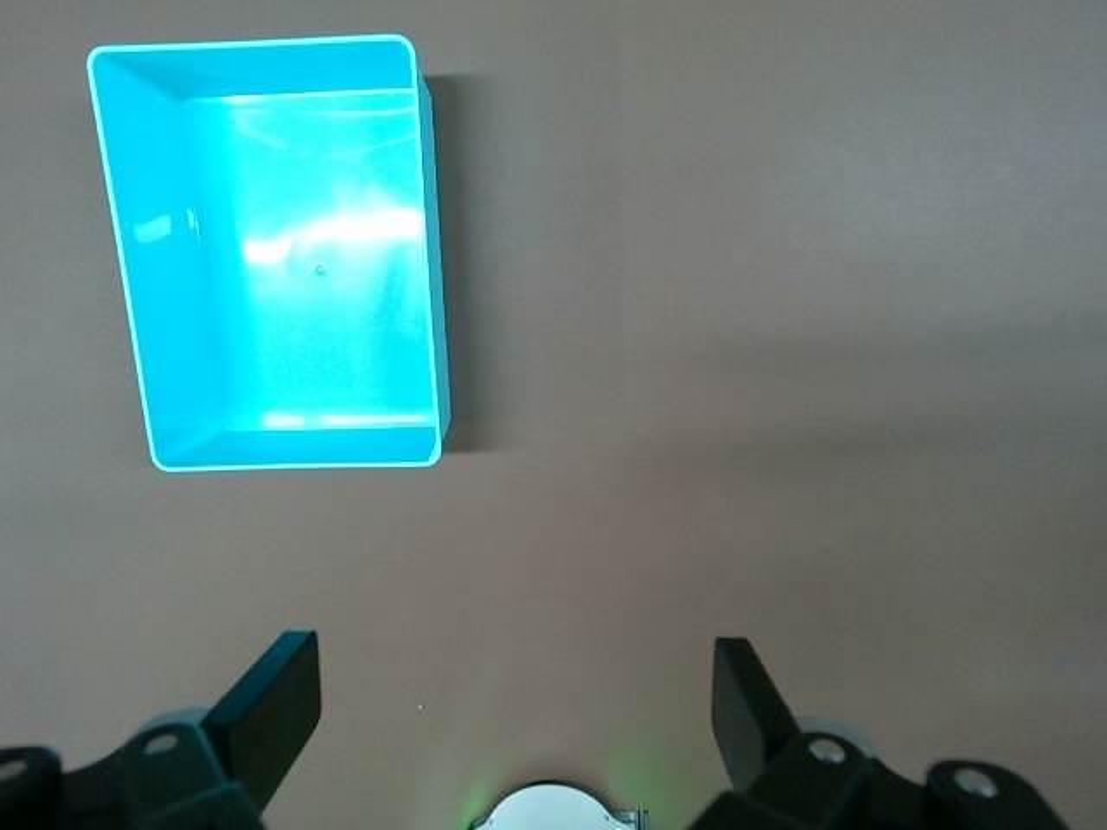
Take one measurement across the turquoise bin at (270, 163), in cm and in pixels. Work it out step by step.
Physical size ≈ 32.5 cm
Opposite edges: (257, 42), (282, 466)
Size in the image = √((282 − 257)² + (466 − 42)²) = 425 px
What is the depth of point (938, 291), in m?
0.606
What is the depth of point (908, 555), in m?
0.660
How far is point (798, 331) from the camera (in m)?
0.616
